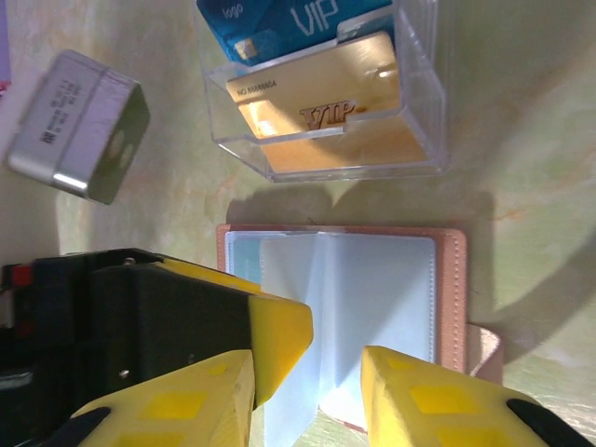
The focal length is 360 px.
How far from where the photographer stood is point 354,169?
18.5 cm

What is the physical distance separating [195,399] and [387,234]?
12.1 centimetres

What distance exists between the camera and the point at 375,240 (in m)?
0.170

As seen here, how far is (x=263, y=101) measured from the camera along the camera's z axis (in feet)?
0.572

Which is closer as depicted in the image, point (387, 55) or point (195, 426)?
point (195, 426)

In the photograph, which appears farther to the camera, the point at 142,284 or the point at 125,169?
the point at 125,169

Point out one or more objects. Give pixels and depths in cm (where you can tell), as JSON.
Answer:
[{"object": "clear plastic box", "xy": [419, 112]}, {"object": "gold card", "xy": [317, 107], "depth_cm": 16.2}]

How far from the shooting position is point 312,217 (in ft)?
0.672

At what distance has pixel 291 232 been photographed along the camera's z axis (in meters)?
0.209

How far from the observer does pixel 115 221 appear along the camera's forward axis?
1.151ft

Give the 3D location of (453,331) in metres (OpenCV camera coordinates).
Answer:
(0.064, 0.045, 0.151)

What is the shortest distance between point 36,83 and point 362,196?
13.8 cm

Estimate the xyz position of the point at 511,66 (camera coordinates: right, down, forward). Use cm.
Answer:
(8.4, -6.2, 14.2)

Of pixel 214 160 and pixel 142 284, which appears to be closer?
pixel 142 284

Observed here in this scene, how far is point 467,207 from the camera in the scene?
15.4cm

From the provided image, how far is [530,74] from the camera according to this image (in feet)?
0.453

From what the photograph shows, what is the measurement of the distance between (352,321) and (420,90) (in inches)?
4.28

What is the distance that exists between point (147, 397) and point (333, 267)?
12.5cm
